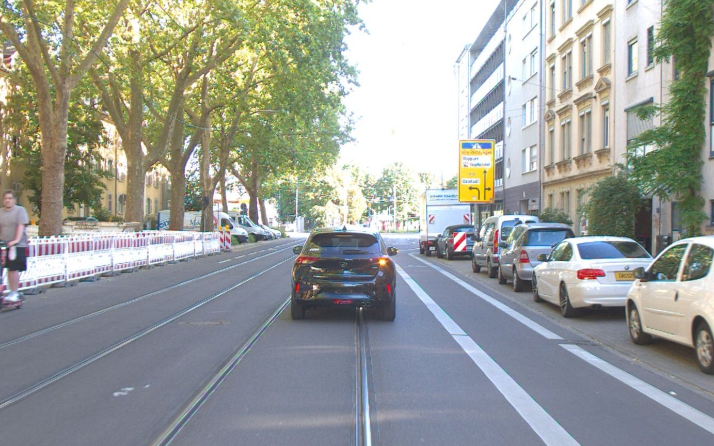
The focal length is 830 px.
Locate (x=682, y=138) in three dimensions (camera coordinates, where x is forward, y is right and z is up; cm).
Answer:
(2549, 1006, 249)

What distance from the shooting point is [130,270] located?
87.6 ft

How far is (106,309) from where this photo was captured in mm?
14854

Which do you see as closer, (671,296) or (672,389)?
(672,389)

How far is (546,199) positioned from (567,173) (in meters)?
4.54

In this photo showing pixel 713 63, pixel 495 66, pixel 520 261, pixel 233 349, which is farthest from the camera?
pixel 495 66

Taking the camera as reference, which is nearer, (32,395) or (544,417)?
(544,417)

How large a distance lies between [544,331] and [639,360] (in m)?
2.53

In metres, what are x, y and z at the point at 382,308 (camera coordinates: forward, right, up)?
(13.11, 0.41, -1.29)

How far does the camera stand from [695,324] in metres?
9.57

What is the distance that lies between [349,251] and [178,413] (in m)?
6.42

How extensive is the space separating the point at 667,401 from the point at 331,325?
581 cm

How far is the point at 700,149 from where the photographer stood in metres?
25.5

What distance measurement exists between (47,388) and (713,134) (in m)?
22.1

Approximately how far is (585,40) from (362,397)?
114ft

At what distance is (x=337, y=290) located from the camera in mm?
12645

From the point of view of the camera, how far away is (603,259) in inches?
555

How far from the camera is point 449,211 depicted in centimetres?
4054

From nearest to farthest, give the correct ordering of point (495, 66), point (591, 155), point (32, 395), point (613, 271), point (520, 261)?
point (32, 395) → point (613, 271) → point (520, 261) → point (591, 155) → point (495, 66)

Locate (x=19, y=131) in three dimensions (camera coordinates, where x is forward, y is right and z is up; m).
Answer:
(55.85, -22.31, 5.74)

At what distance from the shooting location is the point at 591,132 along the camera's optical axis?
1490 inches

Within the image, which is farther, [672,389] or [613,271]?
[613,271]

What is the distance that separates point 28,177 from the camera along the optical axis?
57.2 meters
